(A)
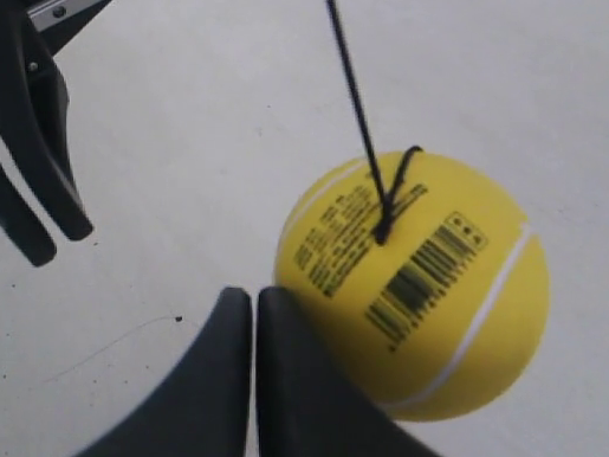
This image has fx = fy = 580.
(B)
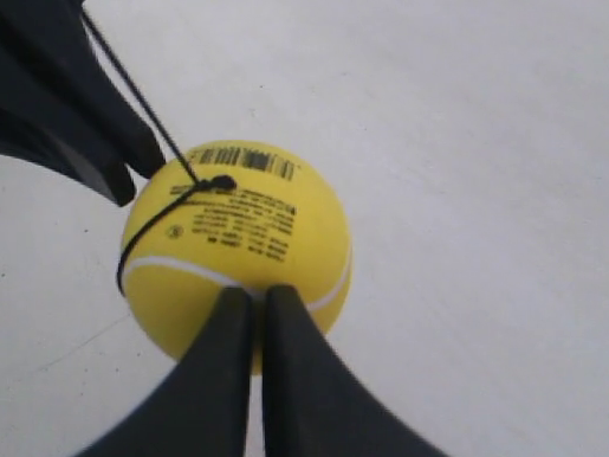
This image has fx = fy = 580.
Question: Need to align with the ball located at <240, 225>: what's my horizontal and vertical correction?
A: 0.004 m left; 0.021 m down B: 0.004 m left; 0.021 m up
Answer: B

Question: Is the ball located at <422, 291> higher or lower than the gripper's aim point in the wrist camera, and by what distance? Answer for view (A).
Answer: 0.017 m up

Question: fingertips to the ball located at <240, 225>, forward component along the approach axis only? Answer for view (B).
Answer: 0.005 m

